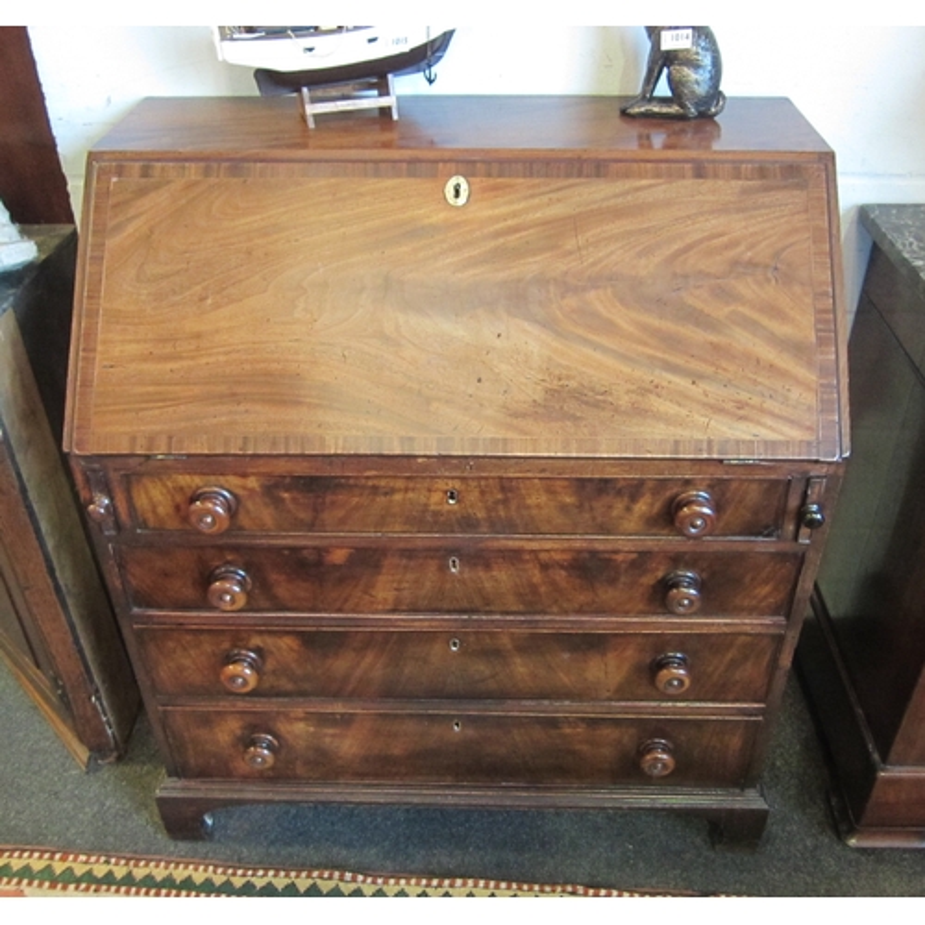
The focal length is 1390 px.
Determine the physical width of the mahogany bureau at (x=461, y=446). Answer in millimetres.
973 millimetres
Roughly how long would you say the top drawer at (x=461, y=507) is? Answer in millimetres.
840 millimetres
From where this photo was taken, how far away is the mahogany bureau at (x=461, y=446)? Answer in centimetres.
171.7 centimetres
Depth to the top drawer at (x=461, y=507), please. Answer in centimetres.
177.5 centimetres
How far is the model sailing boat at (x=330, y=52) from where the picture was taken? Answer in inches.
70.5 inches
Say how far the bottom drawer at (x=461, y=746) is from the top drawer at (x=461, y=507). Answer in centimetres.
44.2 centimetres
